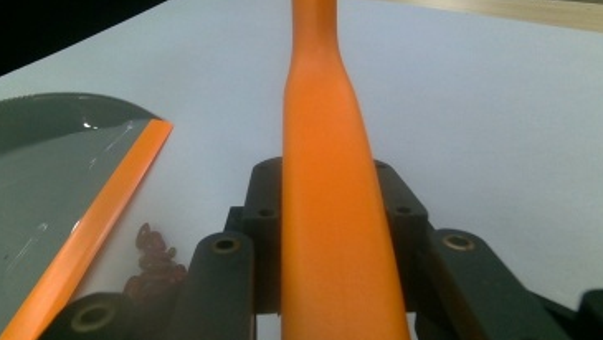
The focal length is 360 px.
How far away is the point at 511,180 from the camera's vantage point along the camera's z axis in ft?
0.613

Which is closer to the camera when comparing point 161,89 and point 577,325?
point 577,325

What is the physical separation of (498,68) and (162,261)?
25.5cm

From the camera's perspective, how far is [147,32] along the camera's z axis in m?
0.424

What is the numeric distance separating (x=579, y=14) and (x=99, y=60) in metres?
0.482

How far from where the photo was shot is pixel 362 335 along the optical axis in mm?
62

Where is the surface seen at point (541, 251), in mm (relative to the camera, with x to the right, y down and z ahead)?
(102, 35, 157)

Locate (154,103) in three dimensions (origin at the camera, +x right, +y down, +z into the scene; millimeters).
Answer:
(-126, -57, 300)

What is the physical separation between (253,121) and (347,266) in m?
0.199

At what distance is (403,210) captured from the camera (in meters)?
0.086

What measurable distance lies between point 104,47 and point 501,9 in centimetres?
43.9

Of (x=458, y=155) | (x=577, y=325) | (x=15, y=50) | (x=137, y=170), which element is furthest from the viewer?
(x=15, y=50)

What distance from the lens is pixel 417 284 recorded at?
78 millimetres

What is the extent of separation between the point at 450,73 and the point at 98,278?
26.1 centimetres

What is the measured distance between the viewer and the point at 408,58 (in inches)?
11.31

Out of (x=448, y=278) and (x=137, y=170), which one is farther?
(x=137, y=170)

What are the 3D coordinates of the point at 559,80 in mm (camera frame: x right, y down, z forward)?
(168, -59, 239)

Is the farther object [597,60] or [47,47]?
[47,47]

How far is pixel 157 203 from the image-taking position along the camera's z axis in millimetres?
212

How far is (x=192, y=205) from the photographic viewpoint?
206mm

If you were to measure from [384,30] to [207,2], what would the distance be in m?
0.261

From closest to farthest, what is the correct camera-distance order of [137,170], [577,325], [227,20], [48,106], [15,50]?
[577,325]
[137,170]
[48,106]
[227,20]
[15,50]

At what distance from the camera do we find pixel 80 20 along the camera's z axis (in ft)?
1.793
